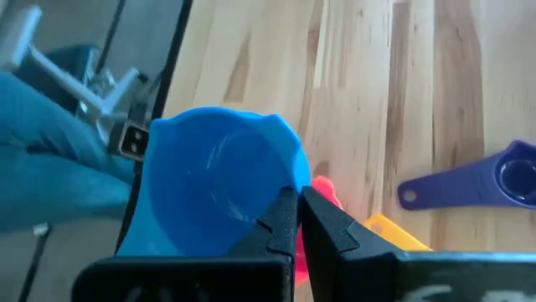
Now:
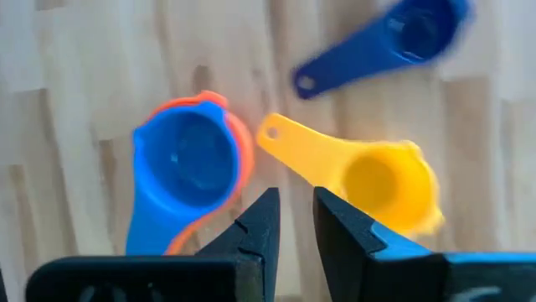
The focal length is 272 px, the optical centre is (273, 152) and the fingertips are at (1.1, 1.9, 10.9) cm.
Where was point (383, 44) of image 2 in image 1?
[488, 181]
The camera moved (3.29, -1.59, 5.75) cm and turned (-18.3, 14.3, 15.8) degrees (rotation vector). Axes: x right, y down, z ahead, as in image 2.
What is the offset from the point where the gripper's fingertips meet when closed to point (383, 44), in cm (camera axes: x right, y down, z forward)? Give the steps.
In image 1: (488, 181)
Lens distortion: small
Corrected for the turn = (488, 181) rotated by (18.3, -14.3, -15.8) degrees = (390, 50)
Shift in x = 390 - 383 = 7 px, too small to triangulate
Depth by eye: about 19.9 cm
Right of the camera = (x - centre x) * depth / focal length = (383 - 273) * 19.9 / 272 = 8.0 cm
Down from the camera = (y - centre y) * depth / focal length = (44 - 152) * 19.9 / 272 = -7.9 cm
From the fingertips = (right, down, depth) - fingertips = (8.0, -7.9, 19.9) - (1.1, 1.9, 10.9) = (6.9, -9.8, 9.0) cm
Is that point where the fingertips would close? no
